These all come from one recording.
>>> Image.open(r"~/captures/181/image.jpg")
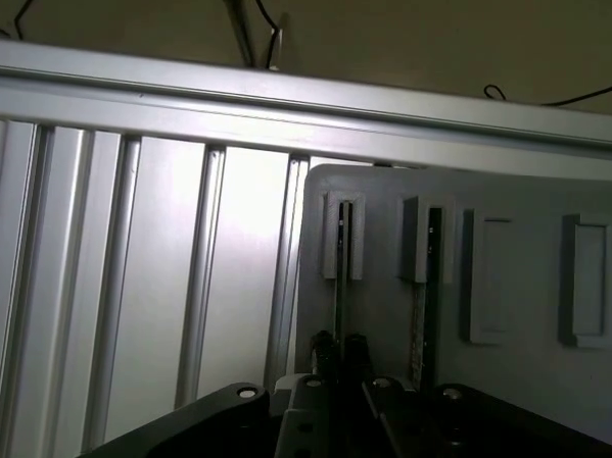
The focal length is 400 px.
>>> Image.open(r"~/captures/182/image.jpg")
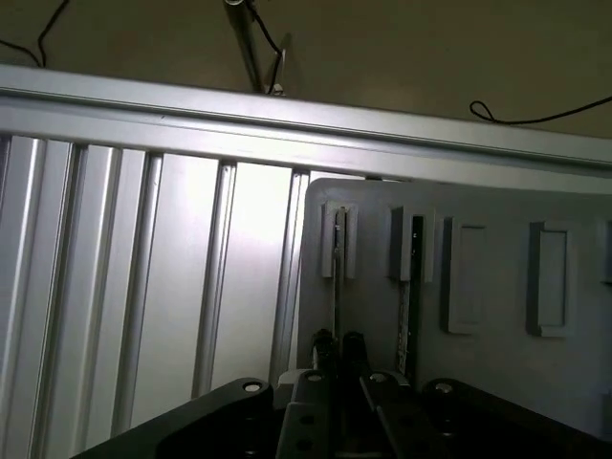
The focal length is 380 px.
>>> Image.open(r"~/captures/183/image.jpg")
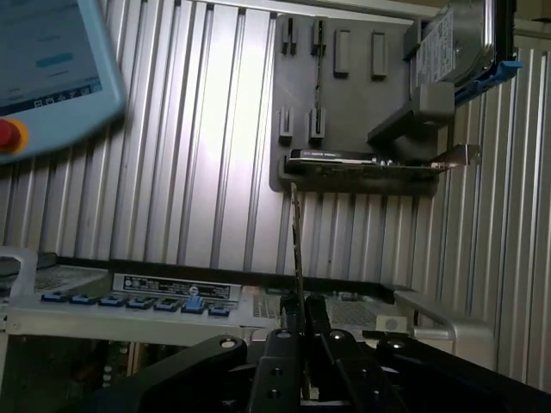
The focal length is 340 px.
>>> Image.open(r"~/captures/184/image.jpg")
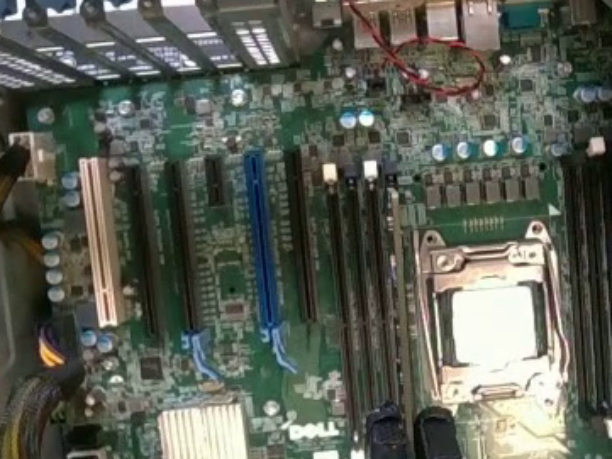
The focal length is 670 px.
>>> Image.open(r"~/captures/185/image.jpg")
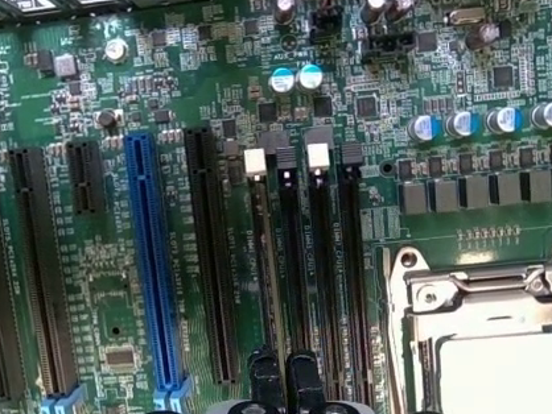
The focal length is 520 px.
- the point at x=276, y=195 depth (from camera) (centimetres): 17.9
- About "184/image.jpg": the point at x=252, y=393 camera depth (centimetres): 35.6
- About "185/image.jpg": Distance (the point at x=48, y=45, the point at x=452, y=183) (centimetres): 14.6
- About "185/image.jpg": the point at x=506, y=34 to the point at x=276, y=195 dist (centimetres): 9.3
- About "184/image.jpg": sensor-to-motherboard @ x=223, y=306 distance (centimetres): 35.6
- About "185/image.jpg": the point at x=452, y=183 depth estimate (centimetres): 17.7
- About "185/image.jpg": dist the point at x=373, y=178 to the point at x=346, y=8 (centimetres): 5.7
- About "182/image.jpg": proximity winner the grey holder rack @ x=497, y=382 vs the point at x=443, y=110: grey holder rack @ x=497, y=382
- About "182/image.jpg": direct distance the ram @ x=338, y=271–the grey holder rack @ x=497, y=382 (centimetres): 10.3
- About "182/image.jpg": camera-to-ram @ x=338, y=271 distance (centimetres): 17.7
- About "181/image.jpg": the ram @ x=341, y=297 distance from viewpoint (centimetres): 16.6
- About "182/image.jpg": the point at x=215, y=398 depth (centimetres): 9.4
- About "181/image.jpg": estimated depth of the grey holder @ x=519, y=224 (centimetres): 18.1
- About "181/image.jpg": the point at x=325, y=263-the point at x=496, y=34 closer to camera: point at x=325, y=263
